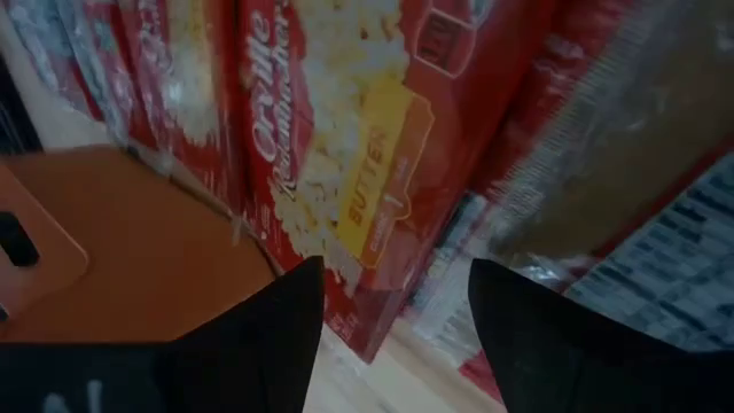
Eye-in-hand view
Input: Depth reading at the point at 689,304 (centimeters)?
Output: 8.1 centimetres
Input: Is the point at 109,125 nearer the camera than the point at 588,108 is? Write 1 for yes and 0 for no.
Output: 0
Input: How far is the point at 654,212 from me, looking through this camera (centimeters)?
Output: 7.8 centimetres
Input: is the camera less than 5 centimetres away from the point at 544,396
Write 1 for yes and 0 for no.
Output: 0
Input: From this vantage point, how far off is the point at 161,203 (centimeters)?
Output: 21.3 centimetres
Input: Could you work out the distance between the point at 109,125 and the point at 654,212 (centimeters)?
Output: 30.1 centimetres
